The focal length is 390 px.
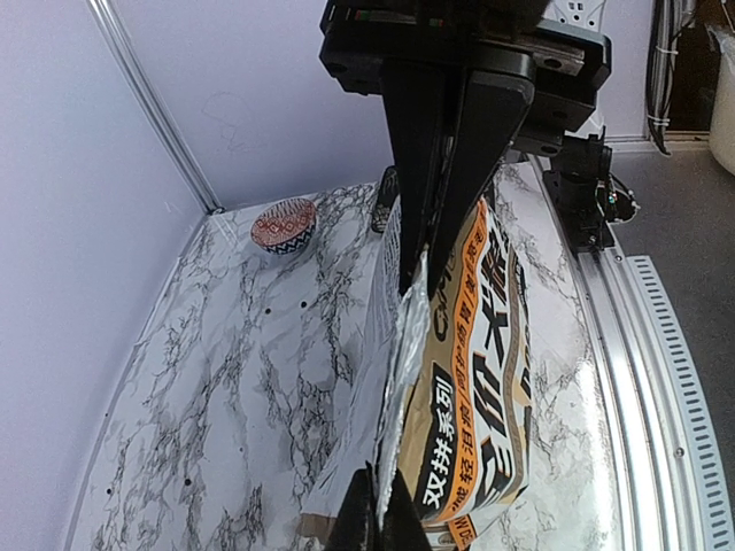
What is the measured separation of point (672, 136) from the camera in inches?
24.15

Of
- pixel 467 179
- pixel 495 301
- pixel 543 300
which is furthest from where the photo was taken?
pixel 543 300

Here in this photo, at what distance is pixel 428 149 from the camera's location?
0.386 feet

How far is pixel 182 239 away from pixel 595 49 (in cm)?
86.0

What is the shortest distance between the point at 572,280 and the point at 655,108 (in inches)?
17.68

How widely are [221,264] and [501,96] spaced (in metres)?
0.67

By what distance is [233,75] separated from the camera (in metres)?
0.65

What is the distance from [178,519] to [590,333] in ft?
1.82

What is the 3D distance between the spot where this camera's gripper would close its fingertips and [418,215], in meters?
0.08

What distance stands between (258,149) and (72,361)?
1.833ft

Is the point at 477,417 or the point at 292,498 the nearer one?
the point at 477,417

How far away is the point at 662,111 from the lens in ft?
1.83

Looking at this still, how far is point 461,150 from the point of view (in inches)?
4.54

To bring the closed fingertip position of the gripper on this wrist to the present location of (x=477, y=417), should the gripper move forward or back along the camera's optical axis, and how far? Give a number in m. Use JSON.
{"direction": "forward", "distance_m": 0.071}

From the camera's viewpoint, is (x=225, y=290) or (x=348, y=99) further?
(x=348, y=99)

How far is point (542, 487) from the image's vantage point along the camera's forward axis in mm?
318

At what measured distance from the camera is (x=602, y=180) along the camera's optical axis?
465mm

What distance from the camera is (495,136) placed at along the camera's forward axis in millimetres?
111

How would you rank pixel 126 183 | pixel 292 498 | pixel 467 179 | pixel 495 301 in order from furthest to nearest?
pixel 126 183
pixel 292 498
pixel 495 301
pixel 467 179

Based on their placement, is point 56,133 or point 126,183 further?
point 126,183

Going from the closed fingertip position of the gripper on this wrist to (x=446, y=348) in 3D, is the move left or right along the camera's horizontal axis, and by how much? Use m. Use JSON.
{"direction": "right", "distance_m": 0.029}

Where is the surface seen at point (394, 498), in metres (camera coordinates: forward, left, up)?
(0.076, -0.004, -0.047)

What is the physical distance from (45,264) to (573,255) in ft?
2.62

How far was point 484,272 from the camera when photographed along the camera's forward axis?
221mm

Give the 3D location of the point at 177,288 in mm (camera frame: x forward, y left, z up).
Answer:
(681, 379, -10)

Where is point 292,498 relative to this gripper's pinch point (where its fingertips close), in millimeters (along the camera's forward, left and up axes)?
(282, 91, -183)

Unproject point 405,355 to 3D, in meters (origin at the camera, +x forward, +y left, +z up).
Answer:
(0.096, -0.008, -0.018)
